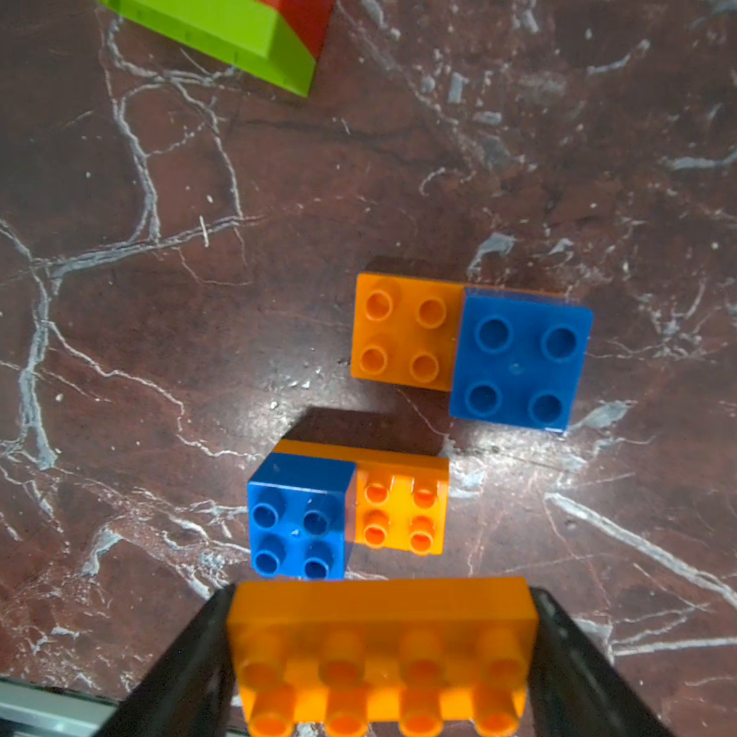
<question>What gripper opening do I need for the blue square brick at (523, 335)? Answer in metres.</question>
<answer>0.032</answer>
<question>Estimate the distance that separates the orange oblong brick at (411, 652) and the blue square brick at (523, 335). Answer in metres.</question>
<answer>0.072</answer>
